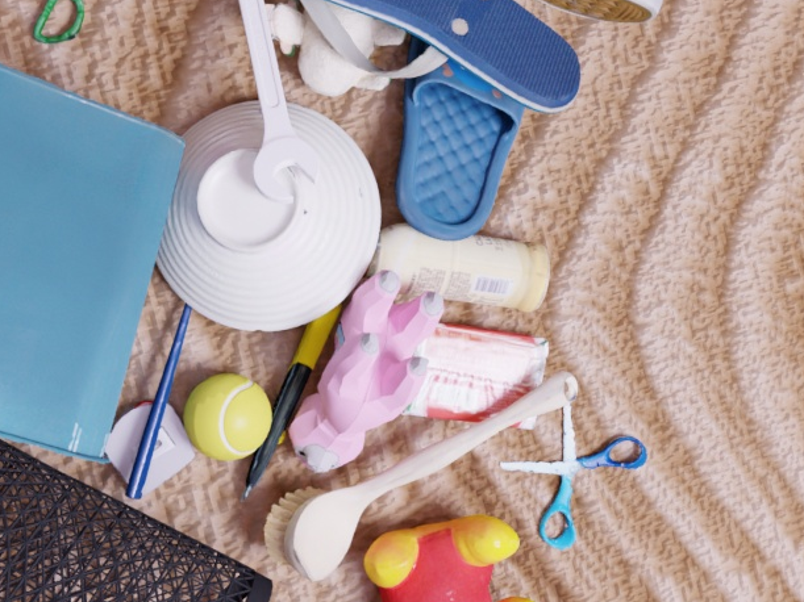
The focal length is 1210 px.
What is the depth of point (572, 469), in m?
1.005
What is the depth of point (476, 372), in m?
0.954
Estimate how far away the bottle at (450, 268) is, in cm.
95.1
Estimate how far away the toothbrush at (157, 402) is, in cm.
90.7
